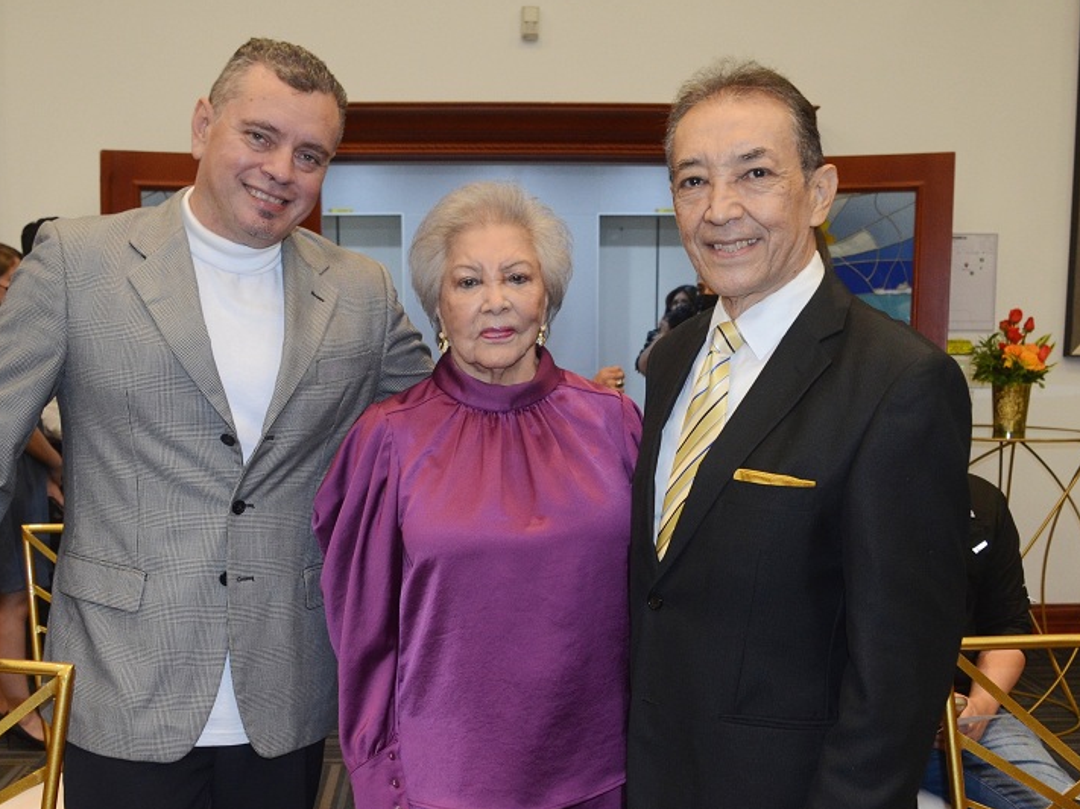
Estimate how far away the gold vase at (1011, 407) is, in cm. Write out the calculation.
Endpoints: (1011, 383), (1011, 439)
True size ≈ 21.8 cm
Size in the image = 439 − 383 = 56 px
Focal length ≈ 1220 px
Distance = focal length × true size / size in the image = 1220 × 21.8 / 56 = 474.9 cm
